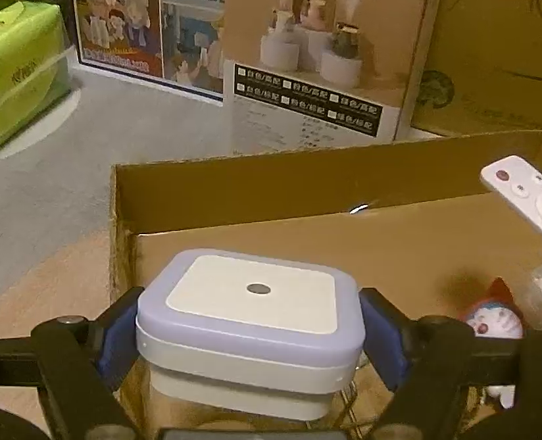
- sensor-to-white humidifier box at pixel (326, 24) distance: 29 cm.
- sensor-to-grey mat at pixel (18, 194) distance: 35 cm.
- sensor-to-point (435, 410) distance: 7 cm.
- sensor-to-point (335, 202) distance: 35 cm.
- sensor-to-point (83, 415) distance: 7 cm.
- sensor-to-point (471, 16) distance: 37 cm.
